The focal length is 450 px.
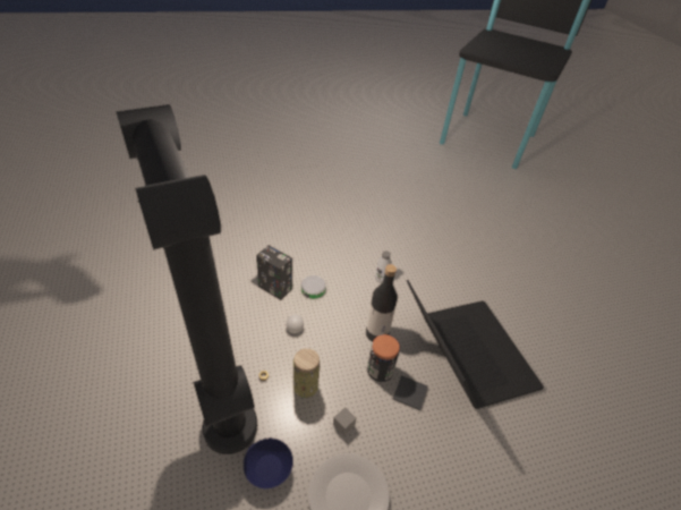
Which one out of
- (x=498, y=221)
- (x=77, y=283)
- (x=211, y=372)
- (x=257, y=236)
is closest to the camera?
(x=211, y=372)

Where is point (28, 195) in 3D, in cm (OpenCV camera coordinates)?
(-124.1, -23.7, 182.0)

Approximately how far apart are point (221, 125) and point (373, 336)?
1.47m

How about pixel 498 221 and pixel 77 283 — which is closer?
pixel 77 283

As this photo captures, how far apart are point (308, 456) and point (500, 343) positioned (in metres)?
0.69

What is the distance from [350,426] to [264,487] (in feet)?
0.87

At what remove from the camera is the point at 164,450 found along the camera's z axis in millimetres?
1147

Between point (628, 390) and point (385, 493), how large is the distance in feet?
2.71

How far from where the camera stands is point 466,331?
1.47 meters

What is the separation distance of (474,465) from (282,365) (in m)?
0.59

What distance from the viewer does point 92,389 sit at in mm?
1251

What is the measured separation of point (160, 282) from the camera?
1543 mm

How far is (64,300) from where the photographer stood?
1460 millimetres

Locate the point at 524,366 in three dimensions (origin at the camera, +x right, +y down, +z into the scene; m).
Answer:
(0.563, 0.342, 1.389)

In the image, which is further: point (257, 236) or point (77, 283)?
point (257, 236)

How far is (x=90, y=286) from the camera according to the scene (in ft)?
4.96

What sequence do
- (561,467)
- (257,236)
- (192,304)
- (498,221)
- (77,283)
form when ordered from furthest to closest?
(498,221), (257,236), (77,283), (561,467), (192,304)

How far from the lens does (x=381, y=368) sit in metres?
1.27

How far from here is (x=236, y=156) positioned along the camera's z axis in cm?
212.4

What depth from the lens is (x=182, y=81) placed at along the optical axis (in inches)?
104.33

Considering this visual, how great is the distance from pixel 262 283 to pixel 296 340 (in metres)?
0.24

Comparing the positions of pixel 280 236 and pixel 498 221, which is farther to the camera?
pixel 498 221

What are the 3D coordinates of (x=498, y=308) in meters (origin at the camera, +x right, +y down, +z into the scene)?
(0.544, 0.186, 1.566)
